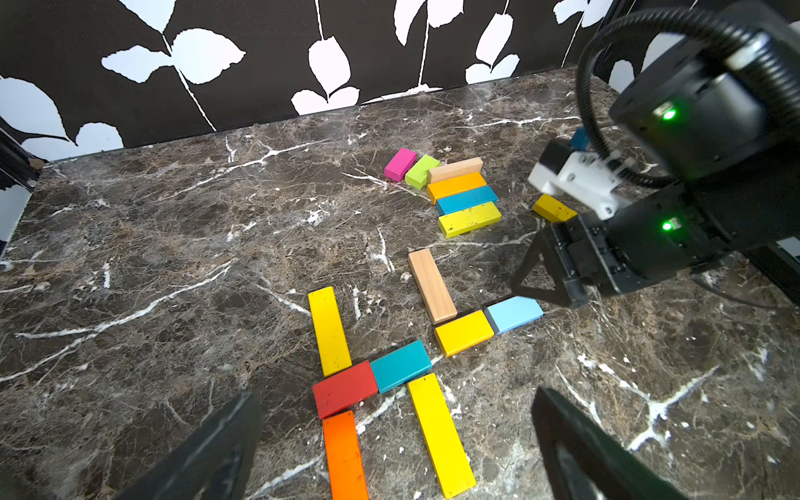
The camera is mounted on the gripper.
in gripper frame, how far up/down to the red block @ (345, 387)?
Down 0.16m.
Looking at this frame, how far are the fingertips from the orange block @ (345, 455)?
About 0.20m.
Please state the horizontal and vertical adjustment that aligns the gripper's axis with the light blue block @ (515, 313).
Right 0.14m, down 0.13m.
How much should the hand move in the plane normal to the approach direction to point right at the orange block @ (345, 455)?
Left 0.04m, down 0.18m.
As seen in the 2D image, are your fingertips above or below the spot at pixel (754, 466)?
Above.
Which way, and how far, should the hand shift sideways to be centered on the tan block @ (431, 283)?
Right 0.05m.
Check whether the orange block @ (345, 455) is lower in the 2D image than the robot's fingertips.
Yes.
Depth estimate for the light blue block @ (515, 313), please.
About 0.32m.
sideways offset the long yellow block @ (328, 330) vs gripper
Left 0.07m.
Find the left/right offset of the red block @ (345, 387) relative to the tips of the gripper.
Left 0.05m.
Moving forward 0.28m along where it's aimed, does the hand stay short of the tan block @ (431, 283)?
No.
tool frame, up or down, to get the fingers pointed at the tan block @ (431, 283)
Down.
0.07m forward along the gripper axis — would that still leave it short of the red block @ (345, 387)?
Yes.
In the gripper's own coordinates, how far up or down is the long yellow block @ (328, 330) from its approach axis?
Down 0.13m.
